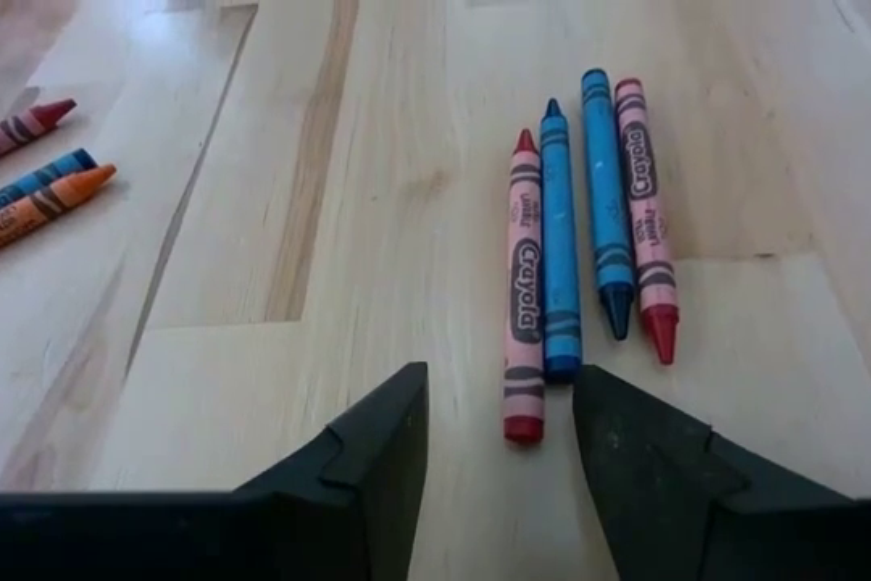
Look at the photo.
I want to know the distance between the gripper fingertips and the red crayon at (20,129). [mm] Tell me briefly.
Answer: About 193 millimeters straight-line.
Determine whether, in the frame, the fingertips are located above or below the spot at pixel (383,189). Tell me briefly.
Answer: The fingertips appear below the spot at pixel (383,189) in the frame.
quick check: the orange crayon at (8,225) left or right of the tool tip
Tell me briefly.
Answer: My answer: left.
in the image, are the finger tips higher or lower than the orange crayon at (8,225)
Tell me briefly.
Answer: The finger tips are lower in the image.
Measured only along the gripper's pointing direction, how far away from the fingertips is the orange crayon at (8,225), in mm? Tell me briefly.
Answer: 57 millimeters forward.
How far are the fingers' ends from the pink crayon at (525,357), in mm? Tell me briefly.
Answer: About 9 millimeters straight-line.
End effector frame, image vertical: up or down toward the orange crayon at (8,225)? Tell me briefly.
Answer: Direction: up.
